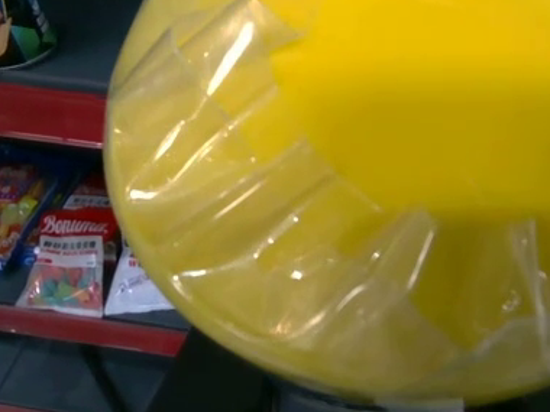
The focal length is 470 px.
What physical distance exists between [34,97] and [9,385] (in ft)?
3.024

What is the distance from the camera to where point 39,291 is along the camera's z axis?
28.82 inches

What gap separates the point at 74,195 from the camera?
2.737ft

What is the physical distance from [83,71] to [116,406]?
86.8 cm

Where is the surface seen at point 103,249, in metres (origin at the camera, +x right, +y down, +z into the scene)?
(-0.256, 0.067, 0.743)

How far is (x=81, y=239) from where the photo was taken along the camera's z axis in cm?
75.0

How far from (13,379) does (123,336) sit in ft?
1.729

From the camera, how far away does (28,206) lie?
2.655ft

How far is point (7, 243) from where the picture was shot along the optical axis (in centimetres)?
76.9

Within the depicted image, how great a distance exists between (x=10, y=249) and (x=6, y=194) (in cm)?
11.0

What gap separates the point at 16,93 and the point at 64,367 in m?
0.876

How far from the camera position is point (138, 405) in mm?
1031

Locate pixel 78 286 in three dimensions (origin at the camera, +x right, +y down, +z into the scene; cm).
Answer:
(-28.6, 12.1, 72.9)

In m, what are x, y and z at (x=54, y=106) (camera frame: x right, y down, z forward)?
(-0.163, -0.074, 0.375)

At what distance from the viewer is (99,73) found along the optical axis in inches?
14.95

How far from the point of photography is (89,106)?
14.52 inches

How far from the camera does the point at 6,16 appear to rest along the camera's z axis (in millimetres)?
351
